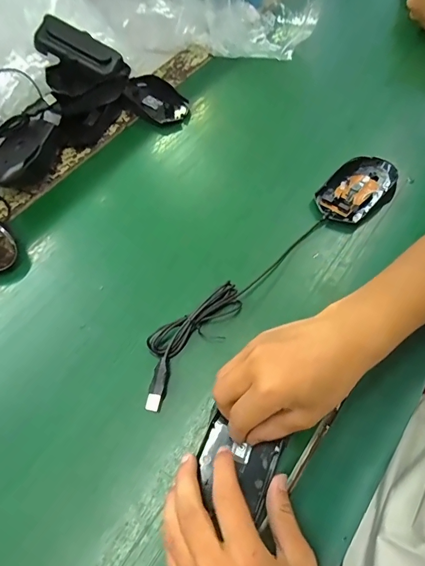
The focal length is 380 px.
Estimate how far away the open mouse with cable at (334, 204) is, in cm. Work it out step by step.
Edge pixels: (146, 398), (397, 169)
Actual span ≈ 35.9 cm
Span in the image = √((397 − 146)² + (398 − 169)²) = 340 px
Distance = focal length × actual span / span in the image = 380 × 35.9 / 340 = 40.1 cm
